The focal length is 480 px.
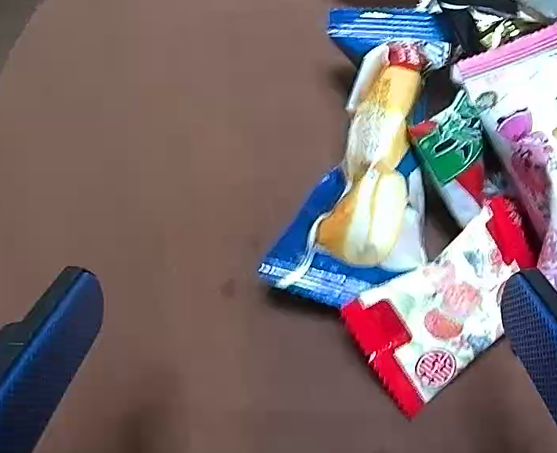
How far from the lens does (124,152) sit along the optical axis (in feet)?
0.799

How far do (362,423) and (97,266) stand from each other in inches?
5.18

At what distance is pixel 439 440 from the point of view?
158 mm

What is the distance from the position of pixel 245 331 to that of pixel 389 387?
0.198 feet

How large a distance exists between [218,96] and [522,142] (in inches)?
6.26

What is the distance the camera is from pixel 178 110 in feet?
0.831

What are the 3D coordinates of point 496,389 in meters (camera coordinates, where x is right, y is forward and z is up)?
(0.079, 0.162, -0.064)

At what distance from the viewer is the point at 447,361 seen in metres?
0.160

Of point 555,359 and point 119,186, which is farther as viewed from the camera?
point 119,186

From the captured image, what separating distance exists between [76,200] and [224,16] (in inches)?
5.81

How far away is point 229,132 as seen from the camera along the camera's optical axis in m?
0.242

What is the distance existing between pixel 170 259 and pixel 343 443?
0.105m

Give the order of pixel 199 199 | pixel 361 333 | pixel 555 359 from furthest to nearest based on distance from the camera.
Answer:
pixel 199 199 > pixel 361 333 > pixel 555 359

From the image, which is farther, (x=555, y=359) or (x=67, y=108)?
(x=67, y=108)

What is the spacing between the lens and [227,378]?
18.2 cm

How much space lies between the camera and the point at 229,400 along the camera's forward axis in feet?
0.583

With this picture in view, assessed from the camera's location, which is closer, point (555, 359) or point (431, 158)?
point (555, 359)

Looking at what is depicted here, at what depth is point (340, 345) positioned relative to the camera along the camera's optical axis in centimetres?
18.4

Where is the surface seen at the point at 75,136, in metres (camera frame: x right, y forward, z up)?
(-0.113, 0.252, 0.047)

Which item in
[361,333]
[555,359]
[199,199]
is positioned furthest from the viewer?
[199,199]

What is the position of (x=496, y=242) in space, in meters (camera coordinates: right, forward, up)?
(0.080, 0.168, -0.008)

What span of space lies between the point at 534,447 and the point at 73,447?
174 mm

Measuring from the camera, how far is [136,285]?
20.6 centimetres
